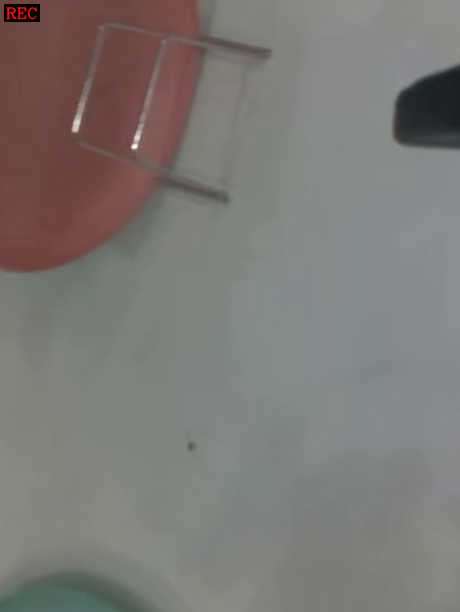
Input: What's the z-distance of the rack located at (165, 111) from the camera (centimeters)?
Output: 48.5 centimeters
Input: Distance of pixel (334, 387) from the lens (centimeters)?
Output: 46.6 centimeters
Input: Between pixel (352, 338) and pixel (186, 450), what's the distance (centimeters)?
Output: 12.9 centimeters
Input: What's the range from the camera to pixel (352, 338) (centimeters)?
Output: 45.9 centimeters
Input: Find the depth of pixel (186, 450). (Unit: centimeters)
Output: 51.1 centimeters
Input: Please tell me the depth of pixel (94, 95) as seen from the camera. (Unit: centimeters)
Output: 45.7 centimeters
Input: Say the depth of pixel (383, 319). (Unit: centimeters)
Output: 45.0 centimeters
